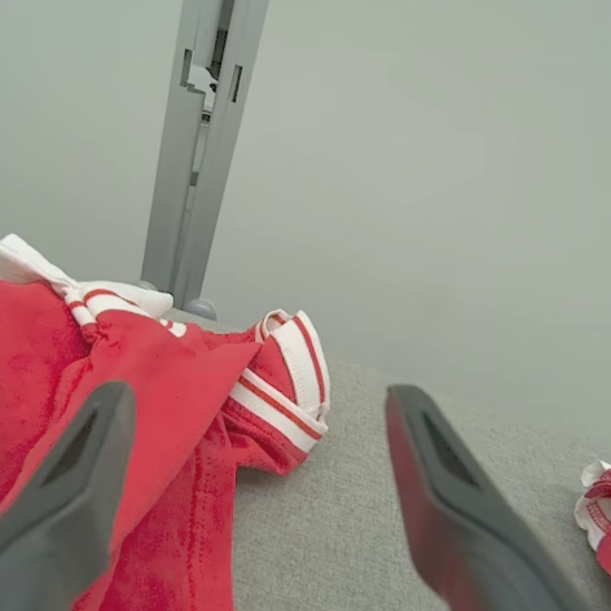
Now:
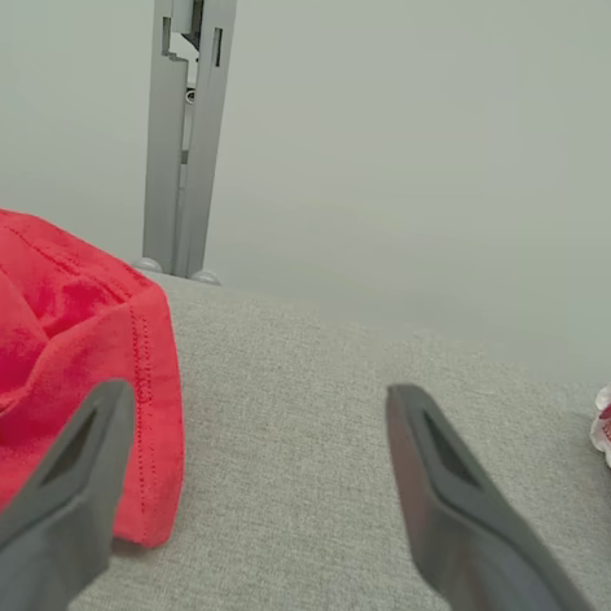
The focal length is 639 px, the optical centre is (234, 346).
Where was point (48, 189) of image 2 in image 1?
[52, 204]
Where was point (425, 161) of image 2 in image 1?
[428, 214]
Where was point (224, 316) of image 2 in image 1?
hidden
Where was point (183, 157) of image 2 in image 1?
[192, 178]
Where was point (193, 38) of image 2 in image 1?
[213, 68]
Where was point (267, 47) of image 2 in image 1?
[283, 88]
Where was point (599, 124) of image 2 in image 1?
[600, 196]
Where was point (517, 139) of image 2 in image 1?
[519, 201]
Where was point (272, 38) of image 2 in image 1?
[289, 80]
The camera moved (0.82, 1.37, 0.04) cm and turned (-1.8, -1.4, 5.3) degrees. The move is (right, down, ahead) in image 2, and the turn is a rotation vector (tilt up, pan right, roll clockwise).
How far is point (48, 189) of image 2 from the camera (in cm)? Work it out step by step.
In image 1: (52, 204)
Lens distortion: small
With the camera's turn undone = (52, 204) rotated by (1.8, 1.4, -5.3) degrees = (54, 201)
Shift in y = 201 − 189 = 12 px
Pixels from centre = 201 − 346 = -145 px
Depth = (focal length × move down − pixels from centre × move ahead) ÷ shift = (639 × 1.37 − (-145) × 0.04) ÷ 12 = (875.43 − (-5.8)) ÷ 12 = 881.23 ÷ 12 = 73.4 cm
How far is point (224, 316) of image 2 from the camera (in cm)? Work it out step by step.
In image 1: hidden, so can't triangulate
Estimated depth ≈ 40.1 cm
